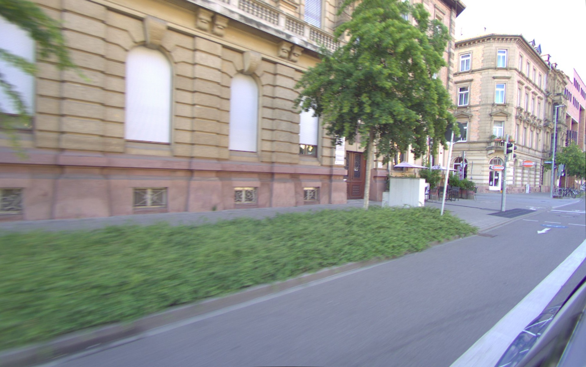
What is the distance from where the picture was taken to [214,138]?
1026 cm

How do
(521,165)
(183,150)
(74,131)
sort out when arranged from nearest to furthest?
(74,131), (183,150), (521,165)

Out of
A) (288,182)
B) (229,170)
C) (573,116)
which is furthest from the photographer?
(573,116)

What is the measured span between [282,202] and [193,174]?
3.74 meters

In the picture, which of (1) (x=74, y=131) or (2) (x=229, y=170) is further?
(2) (x=229, y=170)

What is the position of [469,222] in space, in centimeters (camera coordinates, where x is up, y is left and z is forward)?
(-123, -540, 907)

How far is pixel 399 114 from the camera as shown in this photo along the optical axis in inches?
300

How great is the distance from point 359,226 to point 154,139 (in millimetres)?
6789

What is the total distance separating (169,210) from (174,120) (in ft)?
8.99

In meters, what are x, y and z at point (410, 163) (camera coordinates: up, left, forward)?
(0.90, -6.84, 17.12)

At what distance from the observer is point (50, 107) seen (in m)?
7.59

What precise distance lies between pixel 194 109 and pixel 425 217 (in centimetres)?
758

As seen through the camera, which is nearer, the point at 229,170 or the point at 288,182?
the point at 229,170

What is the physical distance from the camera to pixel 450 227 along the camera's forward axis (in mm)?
8289

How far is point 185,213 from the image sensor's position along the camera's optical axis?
912 centimetres

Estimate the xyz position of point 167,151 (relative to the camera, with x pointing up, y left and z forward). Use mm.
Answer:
(869, 3849, 9564)

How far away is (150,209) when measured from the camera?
29.9 feet

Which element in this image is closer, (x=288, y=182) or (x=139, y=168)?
(x=139, y=168)

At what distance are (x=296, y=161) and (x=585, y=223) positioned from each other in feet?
35.0

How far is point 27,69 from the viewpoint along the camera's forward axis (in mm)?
3561

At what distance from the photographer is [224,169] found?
10.7 m

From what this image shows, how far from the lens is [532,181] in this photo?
37.6m

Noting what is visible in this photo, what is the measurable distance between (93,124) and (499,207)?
17.6 m
